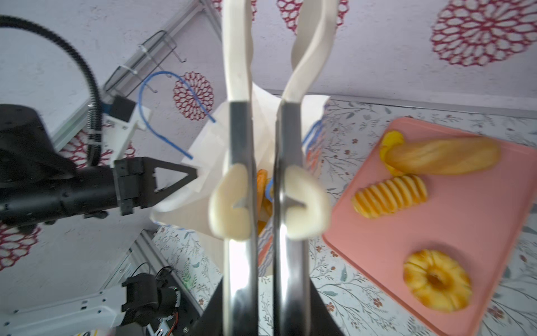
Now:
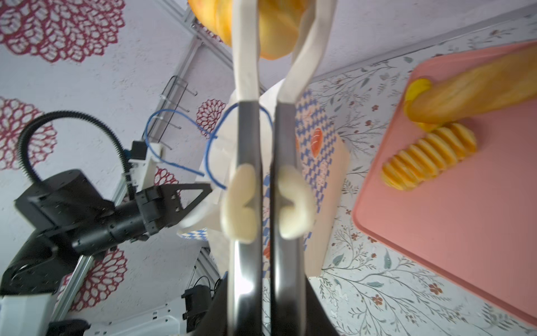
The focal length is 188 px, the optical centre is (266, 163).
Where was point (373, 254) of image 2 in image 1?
[333, 267]
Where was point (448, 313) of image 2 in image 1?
[384, 322]
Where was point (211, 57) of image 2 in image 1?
[208, 28]
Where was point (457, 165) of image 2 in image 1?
[410, 208]
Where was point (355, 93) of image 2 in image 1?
[340, 122]
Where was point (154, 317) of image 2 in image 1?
[83, 306]
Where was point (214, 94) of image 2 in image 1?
[200, 68]
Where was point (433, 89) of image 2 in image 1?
[410, 145]
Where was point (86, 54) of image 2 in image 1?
out of view
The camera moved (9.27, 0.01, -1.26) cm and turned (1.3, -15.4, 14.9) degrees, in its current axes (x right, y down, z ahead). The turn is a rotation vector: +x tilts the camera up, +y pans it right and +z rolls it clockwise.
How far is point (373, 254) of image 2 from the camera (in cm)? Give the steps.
Match in image 1: (333, 267)
Lens distortion: small, but non-square pixels can throw off triangulation
Depth ≈ 35.5 cm
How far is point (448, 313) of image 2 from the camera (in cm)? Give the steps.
Match in image 1: (384, 322)
Lens distortion: small, but non-square pixels can throw off triangulation
Depth ≈ 26.5 cm
